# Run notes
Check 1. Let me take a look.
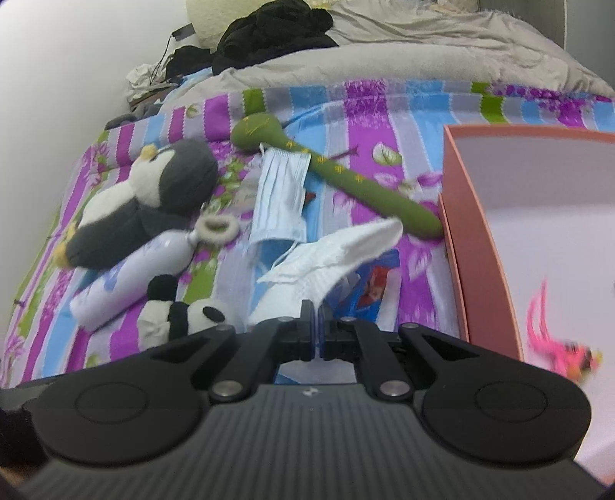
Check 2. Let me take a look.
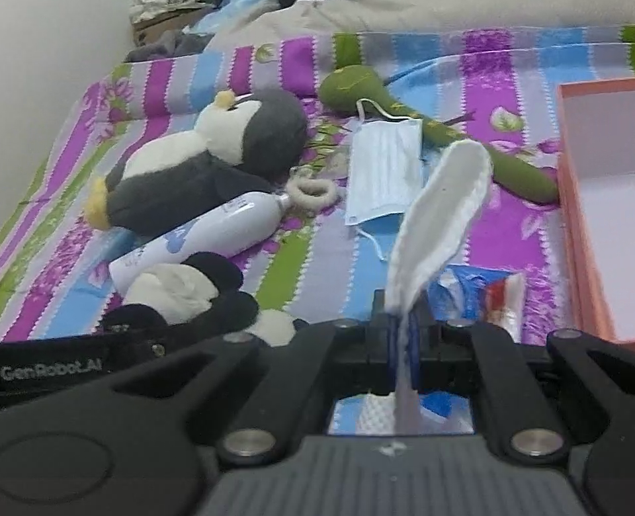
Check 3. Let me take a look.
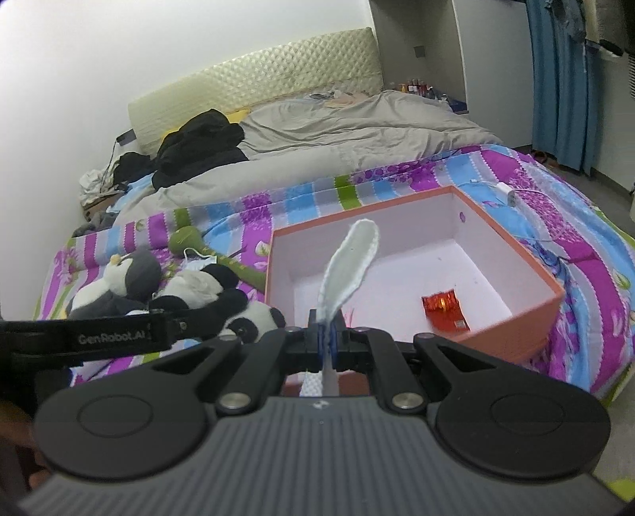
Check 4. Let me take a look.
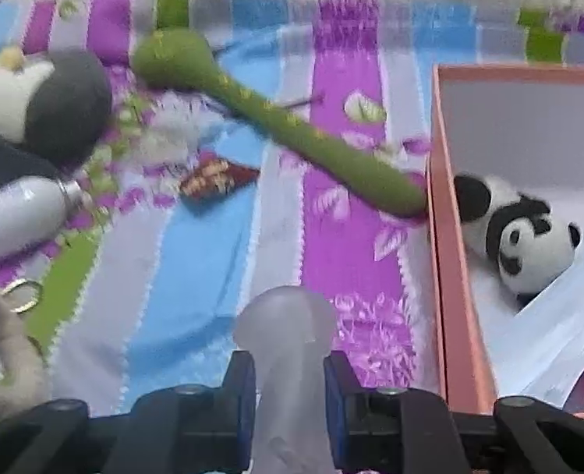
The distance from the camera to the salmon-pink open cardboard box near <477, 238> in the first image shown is 17.5 cm.
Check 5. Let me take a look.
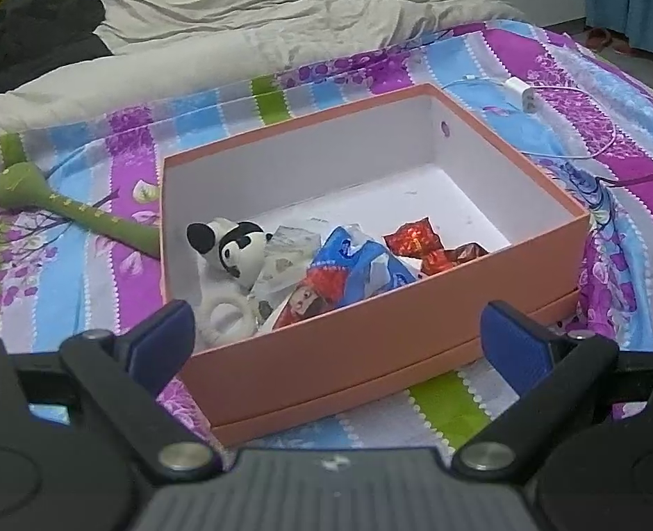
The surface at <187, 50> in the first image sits 142.3 cm from the camera.
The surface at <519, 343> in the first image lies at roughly 10.3 cm from the camera.
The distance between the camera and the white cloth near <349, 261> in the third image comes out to 13.9 cm.
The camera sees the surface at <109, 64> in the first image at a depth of 117.7 cm.
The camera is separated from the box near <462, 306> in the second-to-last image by 25.3 cm.
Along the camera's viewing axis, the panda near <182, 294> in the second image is 24.0 cm out.
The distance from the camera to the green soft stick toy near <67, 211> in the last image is 69.8 cm.
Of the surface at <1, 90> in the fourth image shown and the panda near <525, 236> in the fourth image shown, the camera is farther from the surface at <1, 90> in the fourth image shown.
